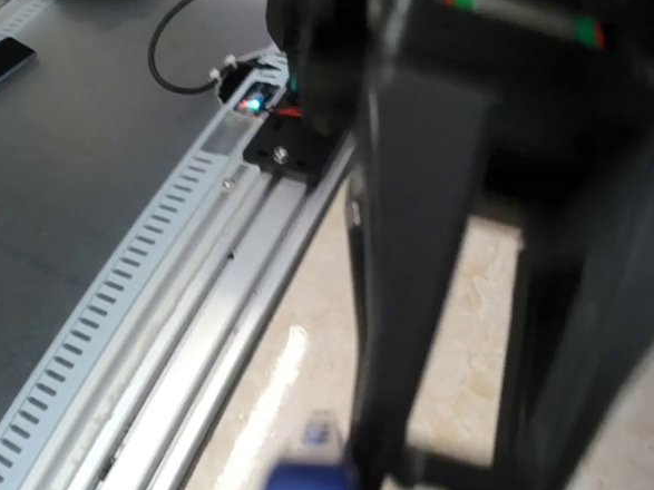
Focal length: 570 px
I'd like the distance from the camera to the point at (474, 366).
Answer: approximately 34.2 centimeters
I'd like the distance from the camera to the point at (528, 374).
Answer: approximately 11.4 centimeters
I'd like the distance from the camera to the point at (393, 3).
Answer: approximately 9.0 centimeters
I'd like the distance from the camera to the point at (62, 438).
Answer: approximately 32.8 centimeters
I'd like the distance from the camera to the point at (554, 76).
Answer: approximately 8.6 centimeters
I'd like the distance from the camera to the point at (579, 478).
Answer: approximately 29.8 centimeters
